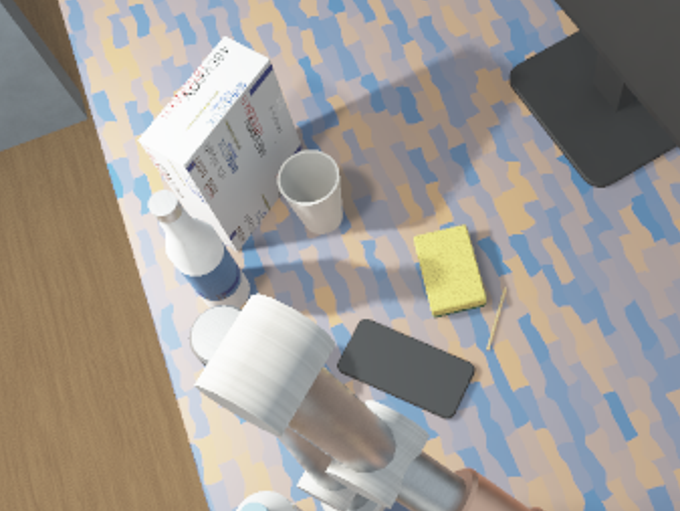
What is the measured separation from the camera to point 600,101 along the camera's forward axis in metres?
1.135

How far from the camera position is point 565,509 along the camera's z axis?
92.5 cm

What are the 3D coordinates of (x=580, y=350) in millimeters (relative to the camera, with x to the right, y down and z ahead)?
(289, 114, 1003)

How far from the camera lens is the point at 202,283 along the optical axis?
1.016 meters

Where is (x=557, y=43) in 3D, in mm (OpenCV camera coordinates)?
(300, -289, 1184)

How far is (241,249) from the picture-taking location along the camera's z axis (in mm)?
1135

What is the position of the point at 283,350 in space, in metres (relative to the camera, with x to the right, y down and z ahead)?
(-0.031, 0.052, 0.470)

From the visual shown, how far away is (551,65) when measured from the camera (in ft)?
3.841

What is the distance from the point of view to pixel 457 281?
1.040 metres

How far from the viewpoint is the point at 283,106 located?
41.71 inches

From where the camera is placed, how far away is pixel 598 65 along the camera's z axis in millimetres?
1110

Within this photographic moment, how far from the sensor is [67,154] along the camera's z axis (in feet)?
7.484

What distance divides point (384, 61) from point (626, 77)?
13.66 inches

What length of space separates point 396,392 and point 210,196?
1.034 feet
